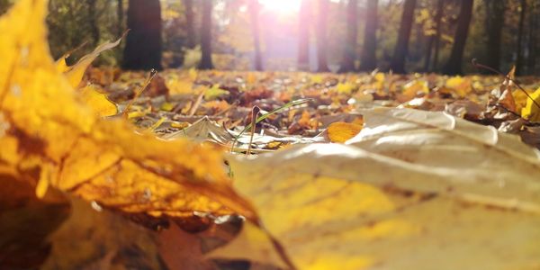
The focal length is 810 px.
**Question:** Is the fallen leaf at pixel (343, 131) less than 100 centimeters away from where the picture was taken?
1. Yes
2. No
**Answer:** 1. Yes

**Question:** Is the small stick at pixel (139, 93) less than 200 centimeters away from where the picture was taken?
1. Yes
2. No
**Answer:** 1. Yes

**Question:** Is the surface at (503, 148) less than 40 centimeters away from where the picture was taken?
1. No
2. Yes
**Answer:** 1. No

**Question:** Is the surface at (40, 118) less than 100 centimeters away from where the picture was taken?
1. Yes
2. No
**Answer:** 1. Yes

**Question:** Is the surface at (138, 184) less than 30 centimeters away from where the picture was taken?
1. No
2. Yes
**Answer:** 1. No

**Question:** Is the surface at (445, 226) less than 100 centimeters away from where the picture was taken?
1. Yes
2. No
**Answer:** 1. Yes

